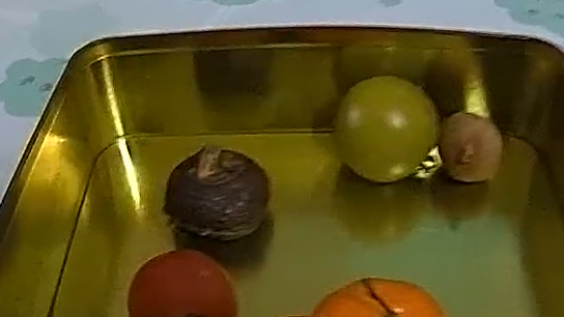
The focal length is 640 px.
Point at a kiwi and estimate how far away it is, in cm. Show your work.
Pixel: (470, 148)
Edge pixels: (471, 114), (471, 183)
Apparent size = 183 - 114 = 69 px
Real size: about 2.5 cm
Depth = focal length * real size / apparent size = 640 * 2.5 / 69 = 23.2 cm
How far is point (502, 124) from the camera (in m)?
0.240
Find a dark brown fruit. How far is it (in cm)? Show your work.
Pixel: (216, 195)
Edge pixels: (164, 194), (271, 194)
Apparent size = 271 - 164 = 107 px
Real size: about 3.5 cm
Depth = focal length * real size / apparent size = 640 * 3.5 / 107 = 20.9 cm
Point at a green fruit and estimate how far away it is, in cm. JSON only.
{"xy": [385, 127], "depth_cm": 21.1}
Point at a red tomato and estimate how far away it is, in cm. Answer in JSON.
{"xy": [182, 293], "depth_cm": 16.8}
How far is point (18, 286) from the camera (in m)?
0.167
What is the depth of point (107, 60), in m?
0.213
